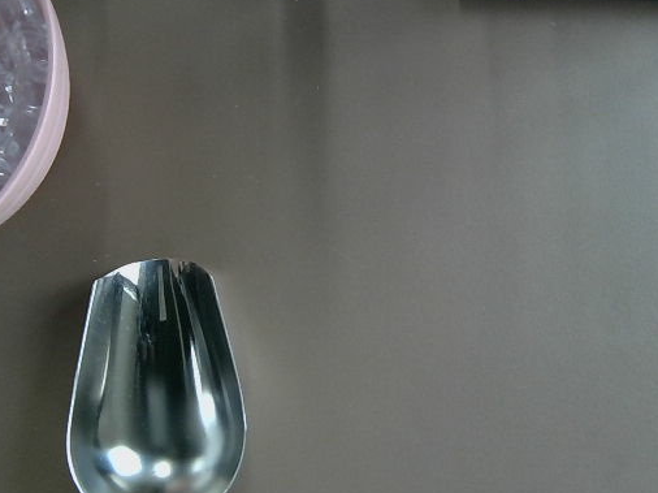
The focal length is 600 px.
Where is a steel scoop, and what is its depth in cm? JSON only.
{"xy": [156, 414], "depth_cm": 33.5}
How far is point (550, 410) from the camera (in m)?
0.35
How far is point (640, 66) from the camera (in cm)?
36.1
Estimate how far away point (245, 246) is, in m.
0.36
